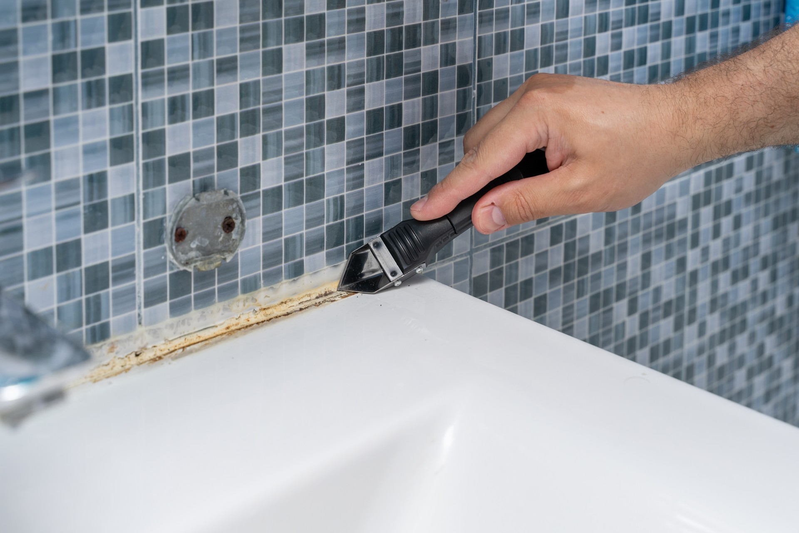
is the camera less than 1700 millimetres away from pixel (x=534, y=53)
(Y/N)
Y
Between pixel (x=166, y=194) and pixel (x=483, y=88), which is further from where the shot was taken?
pixel (x=483, y=88)
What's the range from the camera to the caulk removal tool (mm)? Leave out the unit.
721
